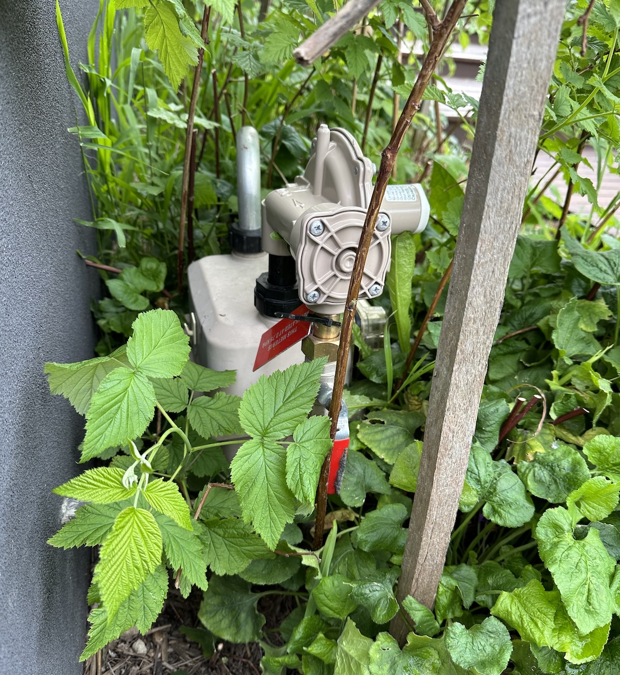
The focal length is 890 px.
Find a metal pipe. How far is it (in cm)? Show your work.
Location: (248, 177)
Opposite edges: (247, 126), (250, 229)
Apparent size = sqrt((250 - 247)^2 + (229 - 126)^2) = 103 px
Real size: about 13.4 cm
Distance = focal length * real size / apparent size = 890 * 13.4 / 103 = 115.8 cm
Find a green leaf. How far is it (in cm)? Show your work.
Location: (578, 569)
Opposite edges: (549, 510), (602, 624)
Apparent size = sqrt((602 - 549)^2 + (624 - 510)^2) = 126 px
Real size: about 12.1 cm
Distance = focal length * real size / apparent size = 890 * 12.1 / 126 = 85.5 cm
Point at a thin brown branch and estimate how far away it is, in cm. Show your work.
Location: (188, 153)
Opposite edges: (178, 291), (205, 7)
Apparent size = sqrt((205 - 178)^2 + (291 - 7)^2) = 285 px
Real size: about 35.1 cm
Distance = focal length * real size / apparent size = 890 * 35.1 / 285 = 109.6 cm
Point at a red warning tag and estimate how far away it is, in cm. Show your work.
Location: (281, 337)
Opposite edges: (252, 368), (307, 312)
Apparent size = sqrt((307 - 252)^2 + (368 - 312)^2) = 78 px
Real size: about 8.7 cm
Distance = focal length * real size / apparent size = 890 * 8.7 / 78 = 99.3 cm
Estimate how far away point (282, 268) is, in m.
1.01
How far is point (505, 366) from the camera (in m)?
1.17
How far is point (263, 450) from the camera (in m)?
0.86
